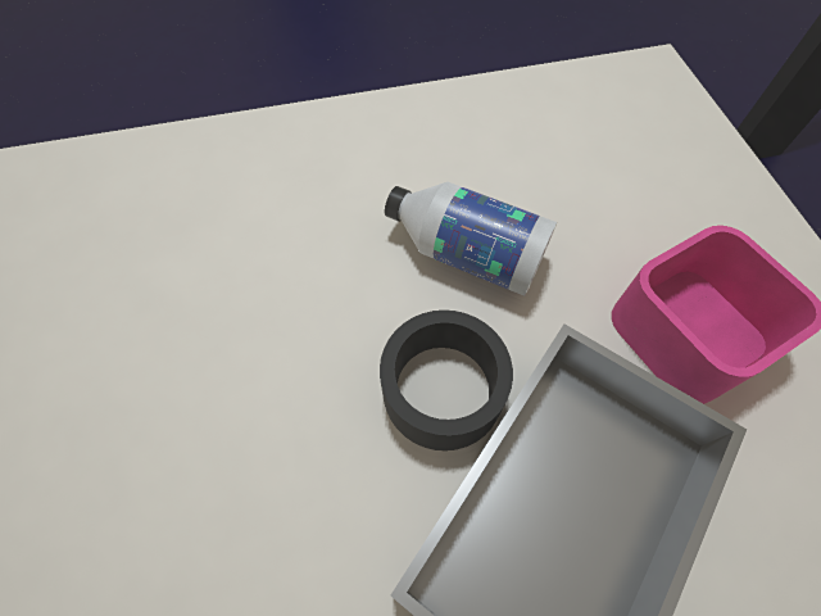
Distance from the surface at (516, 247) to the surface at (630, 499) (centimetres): 20.7
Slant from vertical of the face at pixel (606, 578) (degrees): 90
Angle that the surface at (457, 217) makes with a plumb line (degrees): 66
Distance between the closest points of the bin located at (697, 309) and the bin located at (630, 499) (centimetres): 2.3
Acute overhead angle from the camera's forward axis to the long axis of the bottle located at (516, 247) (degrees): 63
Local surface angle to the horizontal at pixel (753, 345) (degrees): 0
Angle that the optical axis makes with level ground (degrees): 62
